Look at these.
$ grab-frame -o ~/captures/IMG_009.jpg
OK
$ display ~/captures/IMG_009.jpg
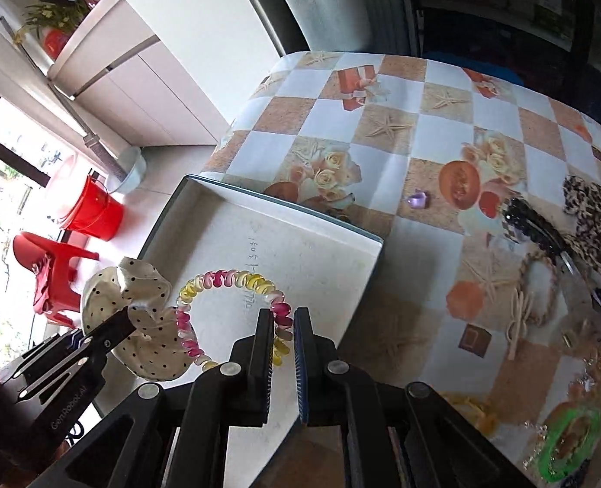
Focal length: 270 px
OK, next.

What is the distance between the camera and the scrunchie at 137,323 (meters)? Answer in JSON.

{"answer_m": 0.142}

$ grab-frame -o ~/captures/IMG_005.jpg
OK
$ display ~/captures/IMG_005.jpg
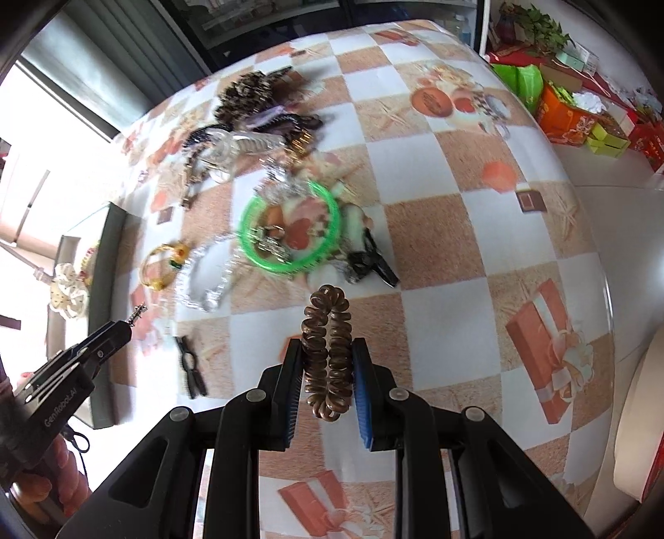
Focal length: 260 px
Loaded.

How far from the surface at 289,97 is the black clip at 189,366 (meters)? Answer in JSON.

{"answer_m": 0.302}

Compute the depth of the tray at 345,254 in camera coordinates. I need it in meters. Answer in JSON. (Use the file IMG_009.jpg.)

{"answer_m": 0.214}

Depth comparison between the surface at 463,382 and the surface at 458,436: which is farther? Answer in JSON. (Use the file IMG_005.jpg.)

{"answer": "surface at 463,382"}

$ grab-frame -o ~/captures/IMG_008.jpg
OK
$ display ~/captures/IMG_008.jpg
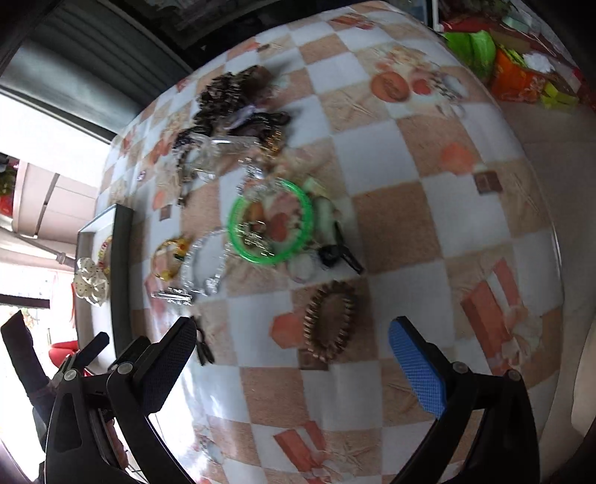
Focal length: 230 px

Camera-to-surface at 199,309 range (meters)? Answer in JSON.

{"answer_m": 0.223}

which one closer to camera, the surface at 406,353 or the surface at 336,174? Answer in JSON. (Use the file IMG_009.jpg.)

{"answer": "surface at 406,353"}

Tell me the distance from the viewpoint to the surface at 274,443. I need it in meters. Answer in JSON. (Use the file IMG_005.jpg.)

{"answer_m": 0.063}

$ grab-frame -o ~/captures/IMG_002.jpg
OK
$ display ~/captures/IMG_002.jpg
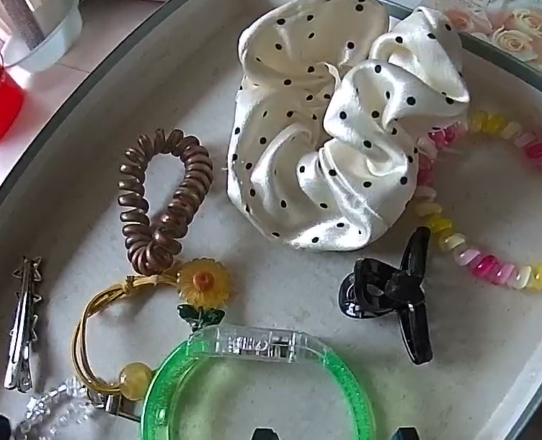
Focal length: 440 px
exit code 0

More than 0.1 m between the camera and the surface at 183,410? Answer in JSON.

{"answer": true}

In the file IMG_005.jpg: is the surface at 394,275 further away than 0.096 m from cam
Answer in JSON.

{"answer": true}

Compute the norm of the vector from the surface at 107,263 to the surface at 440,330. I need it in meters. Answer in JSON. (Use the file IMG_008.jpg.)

{"answer_m": 0.469}

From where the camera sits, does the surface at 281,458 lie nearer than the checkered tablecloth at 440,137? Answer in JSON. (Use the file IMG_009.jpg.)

{"answer": true}

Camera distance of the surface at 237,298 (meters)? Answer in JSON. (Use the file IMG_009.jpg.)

{"answer_m": 0.227}

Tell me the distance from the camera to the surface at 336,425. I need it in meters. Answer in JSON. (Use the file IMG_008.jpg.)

{"answer_m": 0.155}

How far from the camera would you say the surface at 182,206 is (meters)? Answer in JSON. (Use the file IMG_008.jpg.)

{"answer_m": 0.253}

